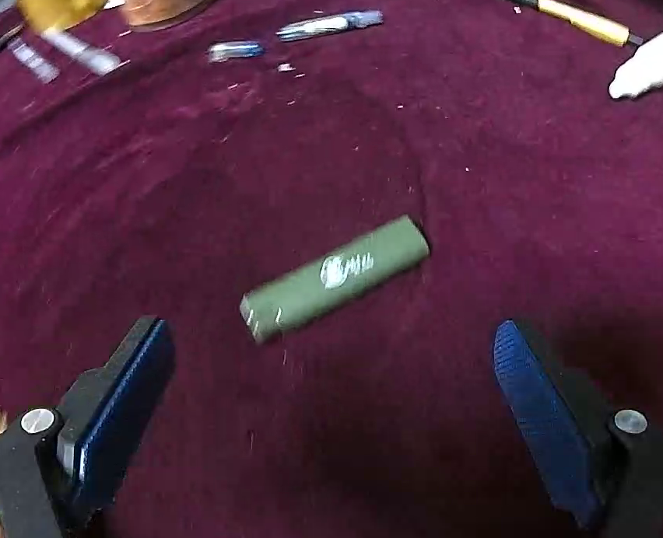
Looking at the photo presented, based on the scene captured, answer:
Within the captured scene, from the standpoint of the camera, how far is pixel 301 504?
0.16m

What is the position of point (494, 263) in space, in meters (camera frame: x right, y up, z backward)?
(0.069, 0.001, -0.195)

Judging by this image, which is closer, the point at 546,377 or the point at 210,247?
the point at 546,377

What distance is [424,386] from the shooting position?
0.578 ft

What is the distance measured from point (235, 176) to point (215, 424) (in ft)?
0.41

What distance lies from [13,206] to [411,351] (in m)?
0.25

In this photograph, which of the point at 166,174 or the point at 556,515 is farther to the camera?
the point at 166,174

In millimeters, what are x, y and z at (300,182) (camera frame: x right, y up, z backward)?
(-15, 42, -228)

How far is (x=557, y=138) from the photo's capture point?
221 mm

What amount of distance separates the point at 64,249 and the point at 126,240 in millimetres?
40

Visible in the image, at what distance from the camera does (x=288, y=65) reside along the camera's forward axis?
0.27 m

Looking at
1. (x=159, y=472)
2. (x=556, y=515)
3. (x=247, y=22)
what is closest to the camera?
(x=556, y=515)

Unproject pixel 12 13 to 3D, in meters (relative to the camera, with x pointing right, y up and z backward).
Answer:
(-0.360, 0.269, -0.387)

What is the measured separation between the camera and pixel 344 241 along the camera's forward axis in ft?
0.69

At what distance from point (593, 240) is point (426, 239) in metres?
0.08

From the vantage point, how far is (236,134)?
0.819 ft

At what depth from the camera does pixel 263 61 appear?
0.908ft

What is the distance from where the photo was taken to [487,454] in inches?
6.31

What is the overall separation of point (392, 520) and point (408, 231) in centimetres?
11.5

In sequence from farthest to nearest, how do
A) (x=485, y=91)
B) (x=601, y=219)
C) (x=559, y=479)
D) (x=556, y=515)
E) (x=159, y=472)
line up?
(x=485, y=91), (x=601, y=219), (x=159, y=472), (x=556, y=515), (x=559, y=479)

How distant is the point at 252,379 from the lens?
0.19 meters

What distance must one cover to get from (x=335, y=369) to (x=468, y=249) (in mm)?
76

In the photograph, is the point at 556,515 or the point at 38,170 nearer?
the point at 556,515
